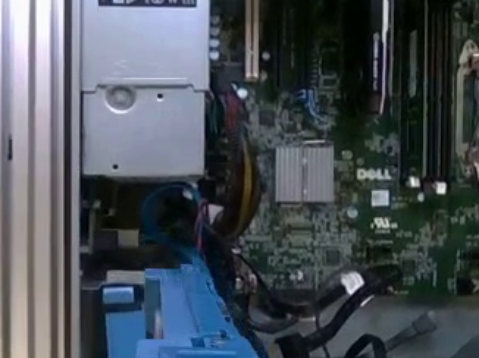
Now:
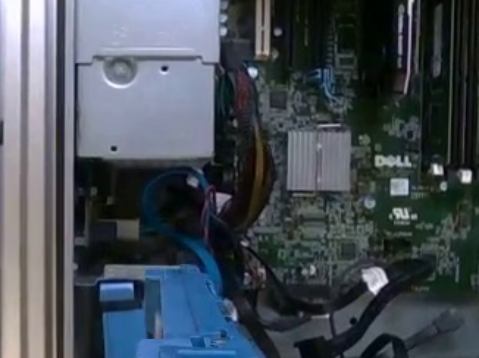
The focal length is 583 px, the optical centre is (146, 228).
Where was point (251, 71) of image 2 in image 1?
[242, 92]
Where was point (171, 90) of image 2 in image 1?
[166, 115]
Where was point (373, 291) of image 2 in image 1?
[351, 293]
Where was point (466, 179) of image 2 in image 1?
[441, 191]
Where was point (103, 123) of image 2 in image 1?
[106, 144]
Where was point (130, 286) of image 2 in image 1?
[130, 290]
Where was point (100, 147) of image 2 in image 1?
[103, 166]
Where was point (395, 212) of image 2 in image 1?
[377, 221]
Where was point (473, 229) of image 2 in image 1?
[449, 237]
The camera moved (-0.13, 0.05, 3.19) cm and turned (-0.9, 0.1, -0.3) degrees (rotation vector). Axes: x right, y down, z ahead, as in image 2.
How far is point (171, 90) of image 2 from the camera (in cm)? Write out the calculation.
Match in image 1: (166, 115)
Lens distortion: small
Corrected for the turn = (166, 115) rotated by (0.9, -0.1, 0.3) degrees = (166, 106)
Parallax in y = 106 − 90 = 16 px
Pixels from centre = 106 − 228 = -122 px
Depth = (focal length × move down − pixels from centre × move ahead) / parallax = (583 × 0.05 − (-122) × 3.19) / 16 = (29.15 − (-389.18)) / 16 = 418.33 / 16 = 26.1 cm
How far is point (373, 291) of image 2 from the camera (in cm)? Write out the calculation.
Match in image 1: (351, 293)
Lens distortion: small
Corrected for the turn = (351, 293) rotated by (0.9, -0.1, 0.3) degrees = (349, 285)
Parallax in x = 349 − 373 = -24 px
Pixels from centre = 349 − 146 = 203 px
Depth = (focal length × move right − pixels from centre × move ahead) / parallax = (583 × (-0.13) − 203 × 3.19) / (-24) = (-75.79 − 647.57) / (-24) = -723.36 / (-24) = 30.1 cm
